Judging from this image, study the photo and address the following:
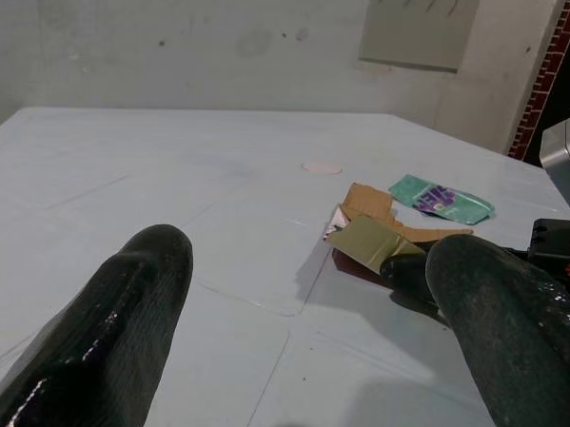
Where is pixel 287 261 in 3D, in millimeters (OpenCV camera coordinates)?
(2, 35, 282)

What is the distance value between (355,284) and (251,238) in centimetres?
9.2

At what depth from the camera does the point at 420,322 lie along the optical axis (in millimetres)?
232

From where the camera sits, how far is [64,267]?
250 millimetres

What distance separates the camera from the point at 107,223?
1.014ft

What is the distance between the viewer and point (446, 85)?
0.964 meters

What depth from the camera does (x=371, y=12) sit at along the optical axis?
2.793 ft

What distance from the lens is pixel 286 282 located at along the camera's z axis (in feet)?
0.842

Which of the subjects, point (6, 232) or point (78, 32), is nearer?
point (6, 232)

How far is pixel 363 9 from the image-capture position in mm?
847

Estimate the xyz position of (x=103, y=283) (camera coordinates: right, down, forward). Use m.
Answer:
(-0.032, 0.013, 0.068)

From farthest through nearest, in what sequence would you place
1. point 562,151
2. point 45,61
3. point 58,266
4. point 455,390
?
point 45,61
point 58,266
point 455,390
point 562,151

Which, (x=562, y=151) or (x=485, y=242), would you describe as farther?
(x=562, y=151)

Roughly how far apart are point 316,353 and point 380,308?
60 mm

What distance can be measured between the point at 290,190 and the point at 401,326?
0.218 metres

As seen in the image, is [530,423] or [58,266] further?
[58,266]

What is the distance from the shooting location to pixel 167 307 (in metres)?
0.080

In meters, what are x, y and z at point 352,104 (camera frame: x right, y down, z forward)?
(0.158, -0.255, 0.904)

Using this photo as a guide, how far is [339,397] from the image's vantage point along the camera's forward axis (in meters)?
0.177

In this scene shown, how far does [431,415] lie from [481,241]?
0.120m

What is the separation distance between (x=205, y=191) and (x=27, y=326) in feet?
0.696

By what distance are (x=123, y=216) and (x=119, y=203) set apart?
3.1 centimetres

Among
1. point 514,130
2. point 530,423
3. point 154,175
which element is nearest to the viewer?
point 530,423
